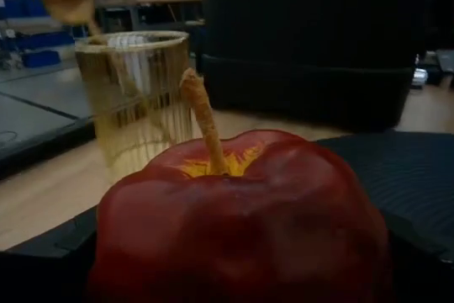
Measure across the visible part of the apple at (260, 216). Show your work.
True span ~ 7.1 cm
Opposite edges: (97, 216), (381, 216)
Span in pixels = 381 - 97 = 284 px
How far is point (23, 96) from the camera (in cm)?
311.7
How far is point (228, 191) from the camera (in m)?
0.06
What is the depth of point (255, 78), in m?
0.30
